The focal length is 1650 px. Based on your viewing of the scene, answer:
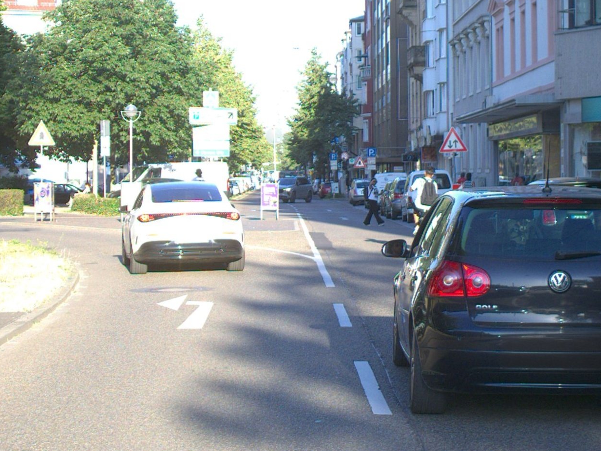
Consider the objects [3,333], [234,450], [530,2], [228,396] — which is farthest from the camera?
[530,2]

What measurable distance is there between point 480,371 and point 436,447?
51 centimetres

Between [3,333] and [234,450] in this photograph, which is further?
[3,333]

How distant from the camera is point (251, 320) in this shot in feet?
57.3

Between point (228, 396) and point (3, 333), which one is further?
point (3, 333)

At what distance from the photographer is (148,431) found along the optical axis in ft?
33.1

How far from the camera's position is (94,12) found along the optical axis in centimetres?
6853

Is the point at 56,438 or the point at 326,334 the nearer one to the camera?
the point at 56,438

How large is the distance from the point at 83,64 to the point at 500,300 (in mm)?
59471

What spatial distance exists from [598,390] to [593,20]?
41.4 m

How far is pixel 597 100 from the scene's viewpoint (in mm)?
48456

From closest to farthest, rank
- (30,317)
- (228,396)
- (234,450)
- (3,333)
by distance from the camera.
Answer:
(234,450), (228,396), (3,333), (30,317)

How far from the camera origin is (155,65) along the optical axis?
6841 centimetres

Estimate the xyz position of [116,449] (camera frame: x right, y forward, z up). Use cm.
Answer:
(-104, 933, -126)

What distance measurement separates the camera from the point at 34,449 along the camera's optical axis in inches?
370

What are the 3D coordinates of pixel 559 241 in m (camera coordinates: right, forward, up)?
(1.52, 9.72, -0.10)

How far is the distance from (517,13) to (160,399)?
2147 inches

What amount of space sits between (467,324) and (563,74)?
44887mm

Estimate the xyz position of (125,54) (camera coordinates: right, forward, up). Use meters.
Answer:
(-7.06, 66.41, 6.84)

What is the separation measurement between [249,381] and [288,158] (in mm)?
44150

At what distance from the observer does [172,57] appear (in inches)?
2748

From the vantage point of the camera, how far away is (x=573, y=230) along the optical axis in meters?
9.76

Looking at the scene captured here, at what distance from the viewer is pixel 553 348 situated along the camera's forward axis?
31.1 ft
